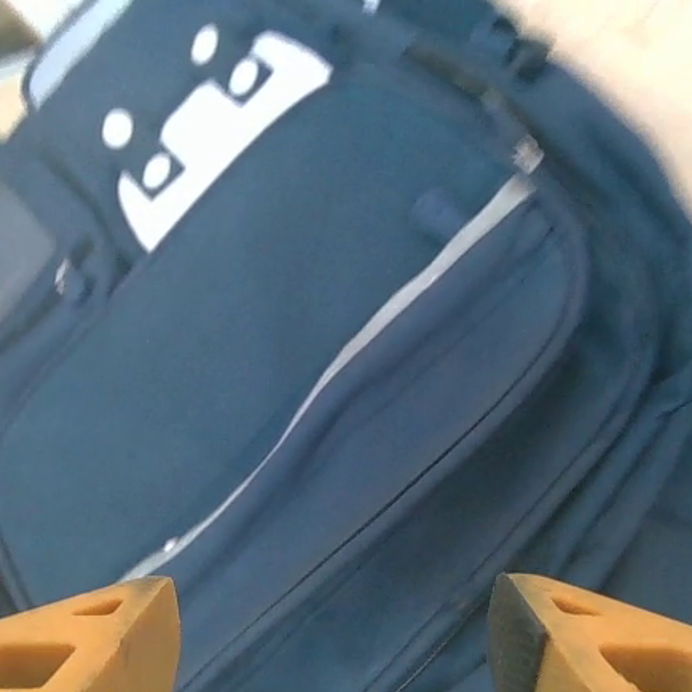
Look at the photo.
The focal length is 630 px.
Q: what sideways move puts the gripper in line with the bag @ (305, 367)? Reply in plain English.
A: Something like 1.2cm to the left.
Q: how far do the fingers have to go forward to get to the bag @ (305, 367)
Reply in plain English.
A: 12.8cm from the fingertips.
